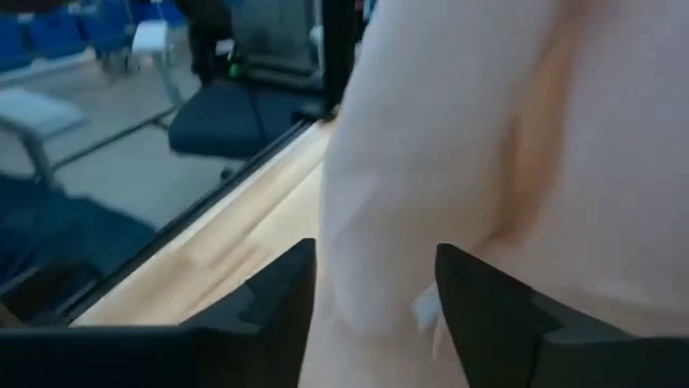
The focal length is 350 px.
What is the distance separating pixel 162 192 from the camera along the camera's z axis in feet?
5.608

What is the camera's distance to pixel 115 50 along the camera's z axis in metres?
2.877

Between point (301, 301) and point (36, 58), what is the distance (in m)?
3.327

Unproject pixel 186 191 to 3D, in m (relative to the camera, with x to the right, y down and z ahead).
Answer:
(-0.783, -0.019, 1.711)

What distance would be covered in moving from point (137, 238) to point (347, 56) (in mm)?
484

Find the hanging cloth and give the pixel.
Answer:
(463,162)

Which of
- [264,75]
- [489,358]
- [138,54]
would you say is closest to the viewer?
[489,358]

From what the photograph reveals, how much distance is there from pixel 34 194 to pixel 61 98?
2.632m

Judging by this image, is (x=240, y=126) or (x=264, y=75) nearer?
(x=264, y=75)

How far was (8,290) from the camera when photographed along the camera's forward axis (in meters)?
0.196

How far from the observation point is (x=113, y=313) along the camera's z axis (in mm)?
235

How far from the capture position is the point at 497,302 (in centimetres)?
7.1

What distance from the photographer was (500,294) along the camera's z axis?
7.1 cm

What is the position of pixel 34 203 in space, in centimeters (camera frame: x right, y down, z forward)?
(-53.5, 1.4, 59.2)

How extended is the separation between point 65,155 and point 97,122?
420 millimetres

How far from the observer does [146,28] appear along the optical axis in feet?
3.786

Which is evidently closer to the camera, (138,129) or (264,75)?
(264,75)

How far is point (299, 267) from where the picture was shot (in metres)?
0.082
